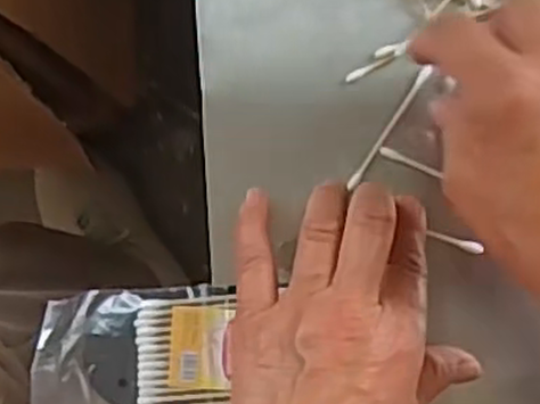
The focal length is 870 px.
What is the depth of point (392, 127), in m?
0.417
